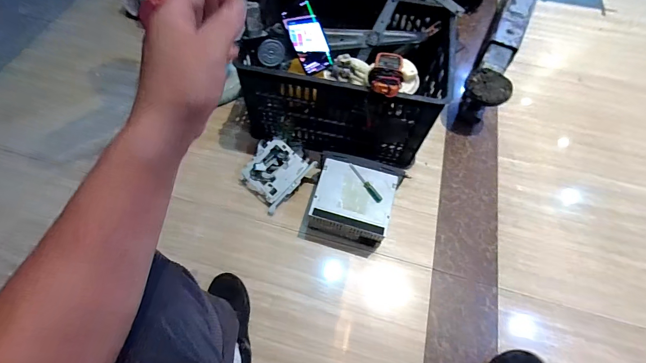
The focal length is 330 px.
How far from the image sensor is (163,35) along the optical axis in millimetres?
224

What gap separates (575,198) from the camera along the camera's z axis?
0.938 m

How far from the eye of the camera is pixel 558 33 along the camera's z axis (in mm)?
1371

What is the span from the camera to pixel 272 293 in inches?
30.97

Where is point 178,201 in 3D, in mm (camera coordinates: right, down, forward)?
(-427, 57, 967)

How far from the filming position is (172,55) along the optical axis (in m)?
0.224

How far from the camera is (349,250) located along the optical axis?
2.780ft

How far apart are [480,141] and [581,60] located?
0.612 metres

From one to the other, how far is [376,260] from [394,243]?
67 millimetres

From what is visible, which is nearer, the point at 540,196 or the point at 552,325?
the point at 552,325

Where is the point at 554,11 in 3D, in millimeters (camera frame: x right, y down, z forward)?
(968, -716, 1428)

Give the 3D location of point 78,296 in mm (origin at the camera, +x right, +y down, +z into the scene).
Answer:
(-165, 78, 220)

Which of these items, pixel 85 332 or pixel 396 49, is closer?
pixel 85 332

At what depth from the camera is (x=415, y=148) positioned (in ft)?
2.928

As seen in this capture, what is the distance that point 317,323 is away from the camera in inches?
30.59

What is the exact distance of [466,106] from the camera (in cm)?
107.3

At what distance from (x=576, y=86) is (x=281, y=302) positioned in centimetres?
127.2

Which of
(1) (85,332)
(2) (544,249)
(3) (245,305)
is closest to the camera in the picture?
(1) (85,332)

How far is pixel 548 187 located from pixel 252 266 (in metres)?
0.822

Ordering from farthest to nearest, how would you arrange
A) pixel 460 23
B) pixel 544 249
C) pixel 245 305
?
pixel 460 23, pixel 544 249, pixel 245 305

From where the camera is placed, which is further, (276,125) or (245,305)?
(276,125)

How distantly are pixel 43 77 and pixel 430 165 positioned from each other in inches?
60.23

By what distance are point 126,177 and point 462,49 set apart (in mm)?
1335
